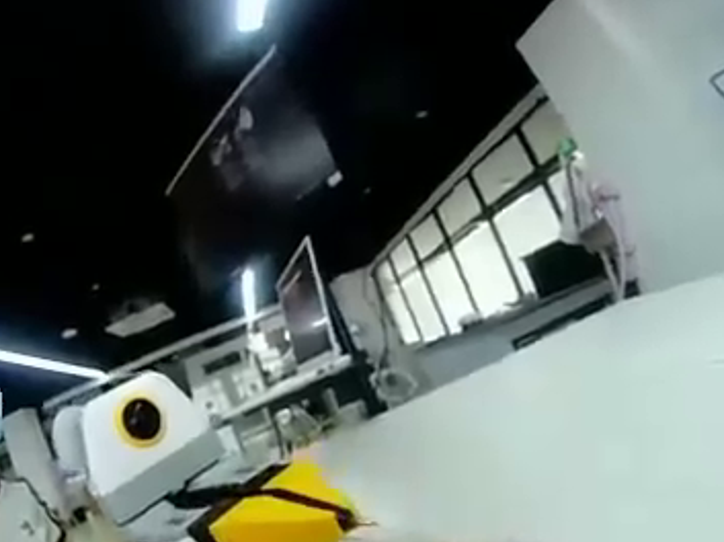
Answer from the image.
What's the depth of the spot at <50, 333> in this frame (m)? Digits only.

3.83

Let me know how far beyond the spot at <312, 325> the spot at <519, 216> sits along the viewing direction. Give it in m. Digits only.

2.91

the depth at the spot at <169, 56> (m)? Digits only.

1.91

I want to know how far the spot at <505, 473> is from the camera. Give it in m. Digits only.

0.29

